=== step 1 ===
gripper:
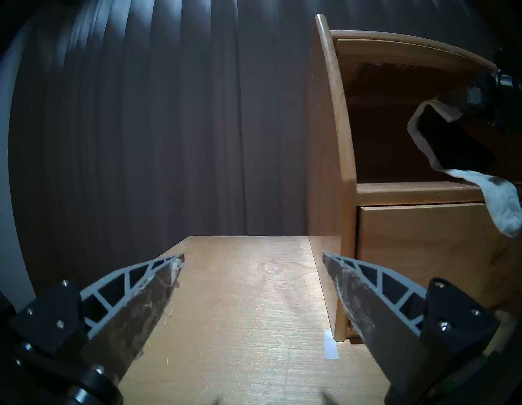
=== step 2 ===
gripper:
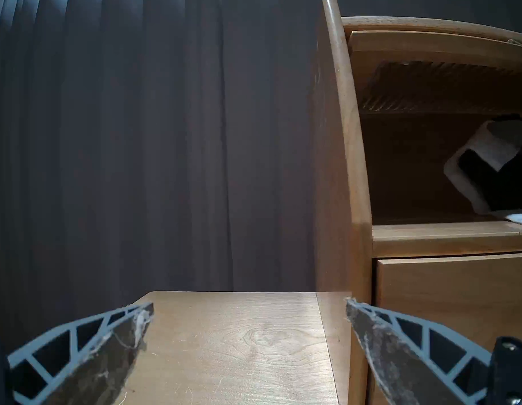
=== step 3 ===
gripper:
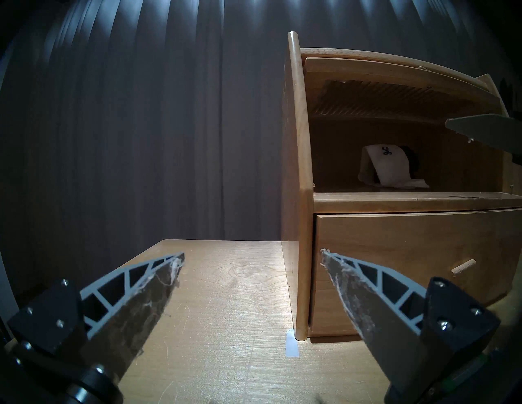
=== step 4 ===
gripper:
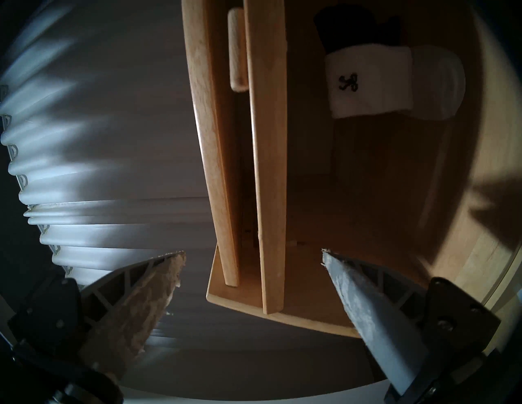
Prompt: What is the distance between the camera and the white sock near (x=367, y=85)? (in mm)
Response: 182

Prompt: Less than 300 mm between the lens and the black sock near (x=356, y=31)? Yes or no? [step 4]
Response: Yes.

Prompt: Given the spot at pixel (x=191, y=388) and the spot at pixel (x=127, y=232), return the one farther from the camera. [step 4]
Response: spot at pixel (x=191, y=388)

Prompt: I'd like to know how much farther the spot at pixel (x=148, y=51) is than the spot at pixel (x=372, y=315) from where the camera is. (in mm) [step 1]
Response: 976

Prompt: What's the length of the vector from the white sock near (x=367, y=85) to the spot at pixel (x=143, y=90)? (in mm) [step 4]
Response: 982

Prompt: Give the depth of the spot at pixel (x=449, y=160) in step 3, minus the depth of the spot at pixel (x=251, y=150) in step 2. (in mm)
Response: -701

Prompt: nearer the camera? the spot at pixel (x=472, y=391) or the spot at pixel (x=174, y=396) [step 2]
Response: spot at pixel (x=472, y=391)

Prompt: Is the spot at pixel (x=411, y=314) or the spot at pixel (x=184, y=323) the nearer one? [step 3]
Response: spot at pixel (x=411, y=314)

